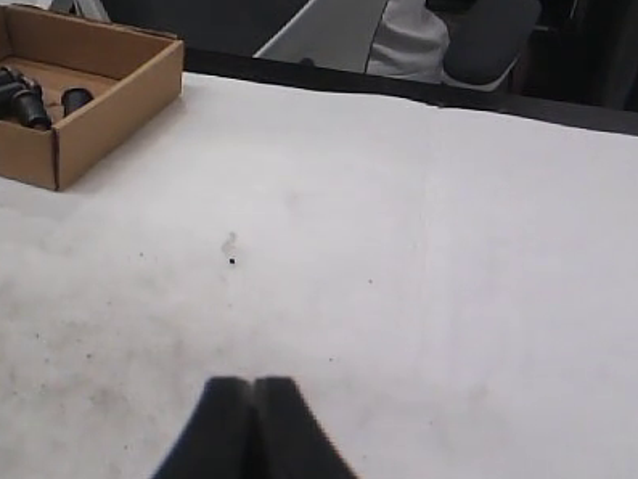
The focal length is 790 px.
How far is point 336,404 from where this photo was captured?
1.082 ft

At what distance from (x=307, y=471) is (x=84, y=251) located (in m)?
0.33

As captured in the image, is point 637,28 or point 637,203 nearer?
point 637,203

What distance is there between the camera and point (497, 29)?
3.331ft

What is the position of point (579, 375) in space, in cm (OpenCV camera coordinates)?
(11.4, 6.0, 36.1)

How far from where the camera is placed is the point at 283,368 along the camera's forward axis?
1.128 ft

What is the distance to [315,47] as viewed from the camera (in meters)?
0.81

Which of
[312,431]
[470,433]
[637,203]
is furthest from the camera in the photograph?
[637,203]

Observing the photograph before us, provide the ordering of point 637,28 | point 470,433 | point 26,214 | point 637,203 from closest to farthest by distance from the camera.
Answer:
1. point 470,433
2. point 26,214
3. point 637,203
4. point 637,28

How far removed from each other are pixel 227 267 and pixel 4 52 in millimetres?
299

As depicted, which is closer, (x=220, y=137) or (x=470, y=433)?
(x=470, y=433)

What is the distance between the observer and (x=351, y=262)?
41.1 centimetres

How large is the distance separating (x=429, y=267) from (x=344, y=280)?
0.05 meters

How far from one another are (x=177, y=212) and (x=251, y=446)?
346 mm

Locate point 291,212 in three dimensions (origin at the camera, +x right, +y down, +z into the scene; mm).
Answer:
(-15, -15, 445)

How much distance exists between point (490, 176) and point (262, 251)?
6.64 inches

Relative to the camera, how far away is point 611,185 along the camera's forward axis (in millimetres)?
503

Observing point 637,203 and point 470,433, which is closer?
point 470,433

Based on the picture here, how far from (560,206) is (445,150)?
0.274 ft

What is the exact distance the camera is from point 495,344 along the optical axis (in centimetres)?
37.2

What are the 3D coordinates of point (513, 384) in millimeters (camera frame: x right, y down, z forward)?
(83, 63, 351)

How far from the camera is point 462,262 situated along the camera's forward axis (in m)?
0.42

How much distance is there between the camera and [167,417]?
1.029ft
